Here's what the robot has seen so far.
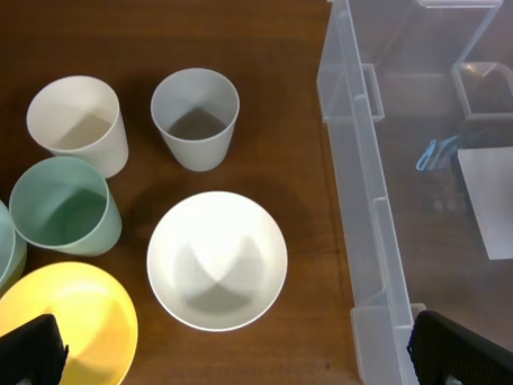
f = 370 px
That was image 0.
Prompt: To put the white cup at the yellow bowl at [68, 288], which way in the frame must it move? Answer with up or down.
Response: down

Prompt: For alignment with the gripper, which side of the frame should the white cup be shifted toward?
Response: right

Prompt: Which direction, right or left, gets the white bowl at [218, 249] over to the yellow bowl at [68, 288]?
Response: left

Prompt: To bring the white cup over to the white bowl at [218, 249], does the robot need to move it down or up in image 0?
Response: down

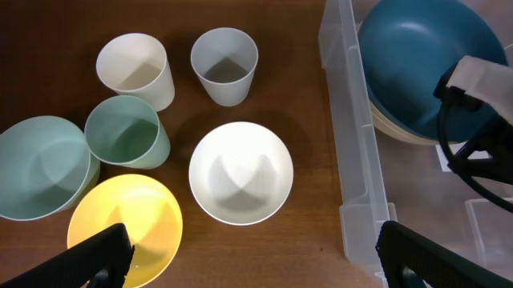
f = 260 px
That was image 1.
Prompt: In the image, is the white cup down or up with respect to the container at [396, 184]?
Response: up

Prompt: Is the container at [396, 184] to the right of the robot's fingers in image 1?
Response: yes

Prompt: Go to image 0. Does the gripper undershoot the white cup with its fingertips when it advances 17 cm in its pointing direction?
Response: yes

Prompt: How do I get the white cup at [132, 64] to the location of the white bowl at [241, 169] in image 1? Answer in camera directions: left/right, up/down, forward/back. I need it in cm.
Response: 14.1 to the right, then 13.7 down, then 1.0 forward

